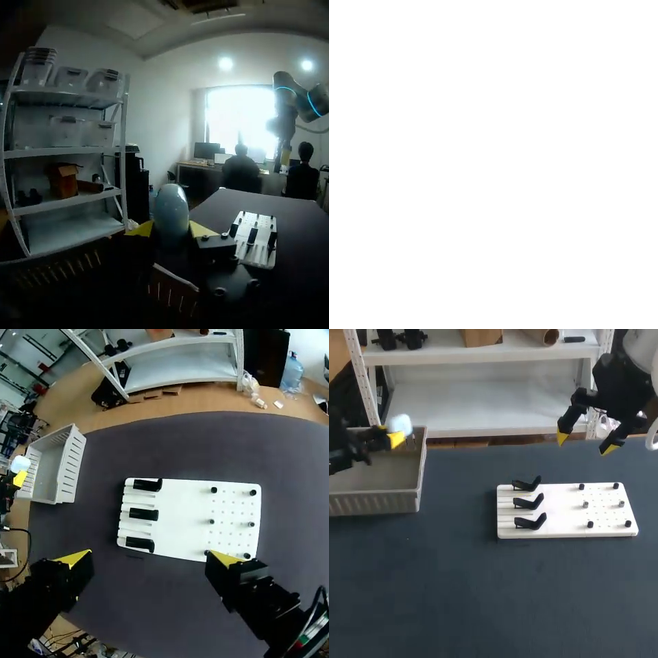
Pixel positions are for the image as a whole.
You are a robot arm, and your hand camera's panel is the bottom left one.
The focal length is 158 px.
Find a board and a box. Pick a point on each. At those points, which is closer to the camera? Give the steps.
Board: pixel (185, 526), depth ≈ 30.1 cm
Box: pixel (60, 467), depth ≈ 35.9 cm
Compare the depths: 30.1 < 35.9
Answer: board
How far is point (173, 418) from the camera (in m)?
0.361
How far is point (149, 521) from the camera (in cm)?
32.8
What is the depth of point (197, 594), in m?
0.273
